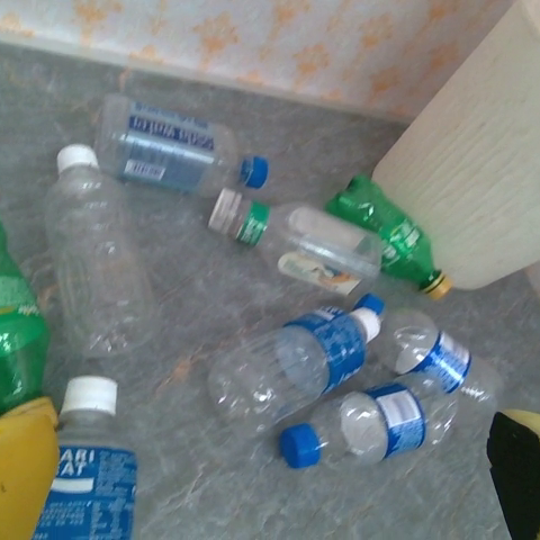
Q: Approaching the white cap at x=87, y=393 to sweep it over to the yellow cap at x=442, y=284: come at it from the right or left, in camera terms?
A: left
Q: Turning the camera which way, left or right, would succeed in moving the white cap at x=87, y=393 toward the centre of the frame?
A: left
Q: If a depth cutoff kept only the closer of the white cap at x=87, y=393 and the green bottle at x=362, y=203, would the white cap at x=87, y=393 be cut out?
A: no
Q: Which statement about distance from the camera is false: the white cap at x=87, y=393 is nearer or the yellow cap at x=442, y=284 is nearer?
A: the yellow cap is nearer
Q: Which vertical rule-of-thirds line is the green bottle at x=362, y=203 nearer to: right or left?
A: right
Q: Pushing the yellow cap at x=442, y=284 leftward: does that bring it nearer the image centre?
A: yes
